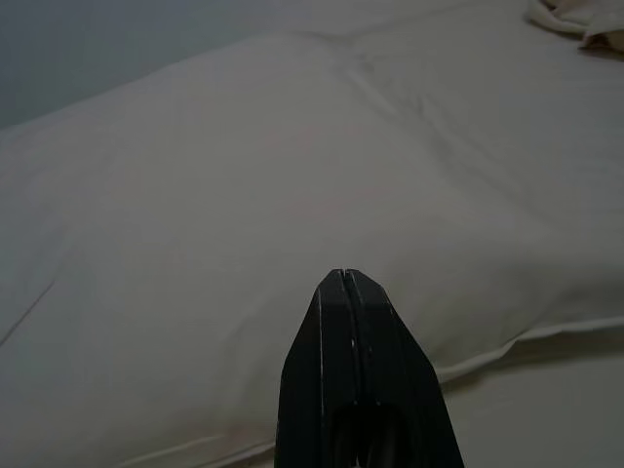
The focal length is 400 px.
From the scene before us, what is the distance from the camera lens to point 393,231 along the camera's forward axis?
0.238 m

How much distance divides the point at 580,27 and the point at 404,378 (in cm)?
56.8

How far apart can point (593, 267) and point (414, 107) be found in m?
0.250

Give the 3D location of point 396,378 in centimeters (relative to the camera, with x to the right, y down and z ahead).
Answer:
(1.5, 2.6, 6.9)

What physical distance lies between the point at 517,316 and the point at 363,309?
0.560ft

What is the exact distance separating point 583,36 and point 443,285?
441 millimetres

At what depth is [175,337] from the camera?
8.55 inches

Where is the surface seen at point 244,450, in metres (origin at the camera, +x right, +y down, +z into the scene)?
(-0.035, 0.114, 0.203)

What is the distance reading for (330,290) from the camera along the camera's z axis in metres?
0.090

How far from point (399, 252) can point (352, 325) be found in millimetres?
159

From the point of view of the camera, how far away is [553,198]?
0.861 ft

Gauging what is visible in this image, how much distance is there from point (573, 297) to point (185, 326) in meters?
0.214

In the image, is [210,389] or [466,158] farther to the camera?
[466,158]

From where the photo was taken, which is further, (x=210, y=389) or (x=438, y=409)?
(x=210, y=389)

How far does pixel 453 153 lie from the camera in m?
0.326

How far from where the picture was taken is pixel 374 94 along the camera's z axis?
1.390 ft

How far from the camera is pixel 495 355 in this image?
8.36 inches

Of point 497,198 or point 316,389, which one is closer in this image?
point 316,389

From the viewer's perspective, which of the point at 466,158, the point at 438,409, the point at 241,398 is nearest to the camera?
the point at 438,409

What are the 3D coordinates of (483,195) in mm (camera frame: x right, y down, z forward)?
(118, -23, 272)

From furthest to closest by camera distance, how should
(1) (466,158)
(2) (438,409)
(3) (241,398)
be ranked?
1. (1) (466,158)
2. (3) (241,398)
3. (2) (438,409)

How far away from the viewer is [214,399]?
8.14 inches

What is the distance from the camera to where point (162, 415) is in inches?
8.18
